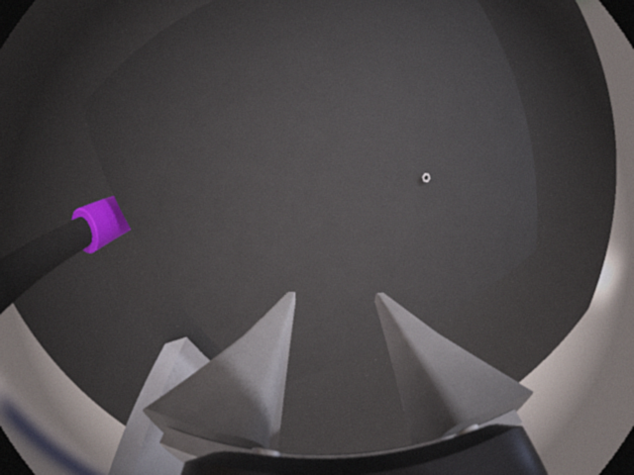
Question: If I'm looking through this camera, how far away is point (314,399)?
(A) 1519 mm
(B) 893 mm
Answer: (A) 1519 mm

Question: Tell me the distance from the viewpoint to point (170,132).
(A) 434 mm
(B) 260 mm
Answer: (B) 260 mm

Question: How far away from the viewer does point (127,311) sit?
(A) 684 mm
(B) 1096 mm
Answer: (B) 1096 mm

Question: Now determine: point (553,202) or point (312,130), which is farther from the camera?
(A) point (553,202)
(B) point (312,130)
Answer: (A) point (553,202)

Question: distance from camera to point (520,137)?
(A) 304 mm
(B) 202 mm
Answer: (A) 304 mm

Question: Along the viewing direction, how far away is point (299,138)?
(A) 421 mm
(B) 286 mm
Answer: (B) 286 mm

